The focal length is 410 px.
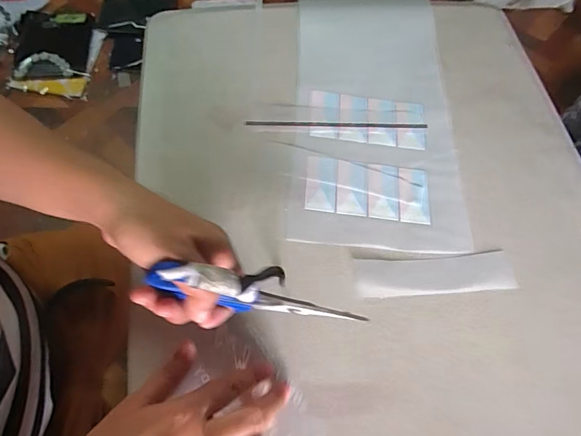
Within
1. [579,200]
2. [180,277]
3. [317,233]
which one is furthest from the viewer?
[579,200]

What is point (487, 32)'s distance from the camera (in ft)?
1.696

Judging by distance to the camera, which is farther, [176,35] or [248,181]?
[176,35]

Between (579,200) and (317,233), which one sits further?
(579,200)

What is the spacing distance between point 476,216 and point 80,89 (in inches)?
46.40

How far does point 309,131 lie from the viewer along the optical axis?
1.452 feet

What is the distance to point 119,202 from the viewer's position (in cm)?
27.1

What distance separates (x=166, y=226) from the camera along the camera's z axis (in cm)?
27.0

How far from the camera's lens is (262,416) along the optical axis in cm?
28.4

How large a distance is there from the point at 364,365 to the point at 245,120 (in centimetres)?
27.0

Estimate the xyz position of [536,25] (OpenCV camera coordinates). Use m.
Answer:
(0.883, -0.696, 1.532)

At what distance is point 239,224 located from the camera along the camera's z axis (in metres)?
0.389

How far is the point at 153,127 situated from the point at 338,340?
0.917 feet

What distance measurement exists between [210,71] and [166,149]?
0.373ft

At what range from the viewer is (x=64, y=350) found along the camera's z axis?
39.2 cm

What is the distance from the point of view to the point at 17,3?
1.211m

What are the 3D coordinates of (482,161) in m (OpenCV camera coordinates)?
(0.202, -0.060, 0.445)

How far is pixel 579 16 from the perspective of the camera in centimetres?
156.0

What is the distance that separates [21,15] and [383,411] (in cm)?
148.4

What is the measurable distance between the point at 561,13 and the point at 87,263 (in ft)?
5.989

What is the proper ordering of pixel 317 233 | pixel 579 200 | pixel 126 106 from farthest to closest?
pixel 126 106 > pixel 579 200 > pixel 317 233

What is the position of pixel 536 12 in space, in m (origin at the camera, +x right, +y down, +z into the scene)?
(0.889, -0.747, 1.542)

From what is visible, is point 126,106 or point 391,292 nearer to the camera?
point 391,292
